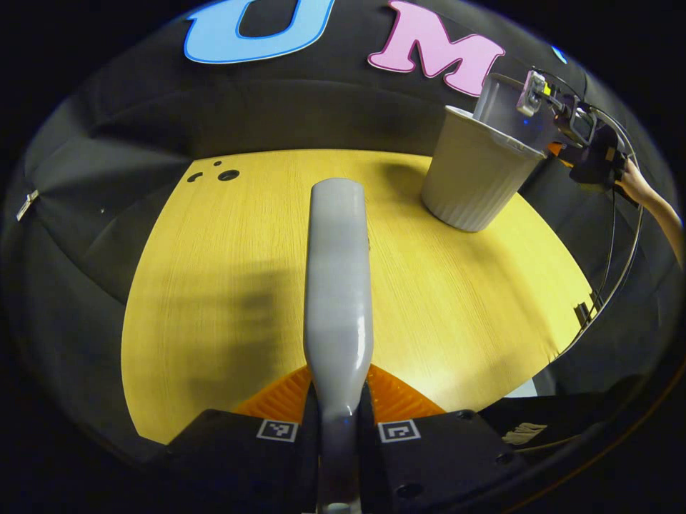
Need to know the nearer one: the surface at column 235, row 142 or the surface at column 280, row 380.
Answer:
surface at column 280, row 380
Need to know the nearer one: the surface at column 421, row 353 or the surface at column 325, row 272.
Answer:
surface at column 325, row 272
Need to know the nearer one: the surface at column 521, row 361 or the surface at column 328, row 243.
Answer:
surface at column 328, row 243
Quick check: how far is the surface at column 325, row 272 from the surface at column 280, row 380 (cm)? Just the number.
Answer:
7.6
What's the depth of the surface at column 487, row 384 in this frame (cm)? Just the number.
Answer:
23.3
